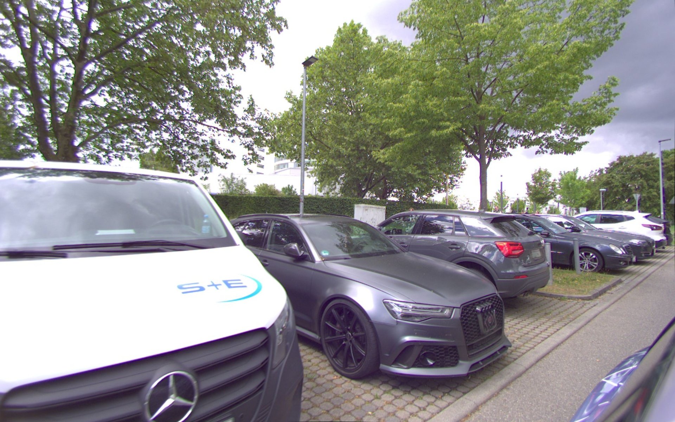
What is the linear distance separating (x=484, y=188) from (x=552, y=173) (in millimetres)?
26177

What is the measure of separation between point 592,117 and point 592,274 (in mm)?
3180

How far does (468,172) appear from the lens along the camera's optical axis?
111 ft

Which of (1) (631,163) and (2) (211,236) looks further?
(1) (631,163)

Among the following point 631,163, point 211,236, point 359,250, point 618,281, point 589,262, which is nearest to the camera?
point 211,236

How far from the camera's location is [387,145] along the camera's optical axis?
9.93 m

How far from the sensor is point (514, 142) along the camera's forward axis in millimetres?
9373

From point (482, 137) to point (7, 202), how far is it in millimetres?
8830

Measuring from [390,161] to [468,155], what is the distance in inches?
90.1

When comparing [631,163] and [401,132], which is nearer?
[401,132]

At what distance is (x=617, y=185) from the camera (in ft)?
152

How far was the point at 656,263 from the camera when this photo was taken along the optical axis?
10.1 meters

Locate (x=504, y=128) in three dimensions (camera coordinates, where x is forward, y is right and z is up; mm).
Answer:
(9458, 4642, 2036)

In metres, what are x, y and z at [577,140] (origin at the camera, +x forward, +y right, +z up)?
(8.60, 6.02, 1.58)

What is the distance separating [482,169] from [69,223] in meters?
8.34

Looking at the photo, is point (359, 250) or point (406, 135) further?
point (406, 135)

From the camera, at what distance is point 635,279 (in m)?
7.74

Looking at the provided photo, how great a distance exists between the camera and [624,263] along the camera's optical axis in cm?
846

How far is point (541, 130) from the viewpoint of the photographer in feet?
29.7

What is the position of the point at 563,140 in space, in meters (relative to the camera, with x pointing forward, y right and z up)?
(8.98, 5.93, 1.65)

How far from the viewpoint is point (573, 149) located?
872cm

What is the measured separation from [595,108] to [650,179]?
51.6 meters

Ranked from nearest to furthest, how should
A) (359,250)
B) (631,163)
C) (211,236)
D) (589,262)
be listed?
(211,236) < (359,250) < (589,262) < (631,163)
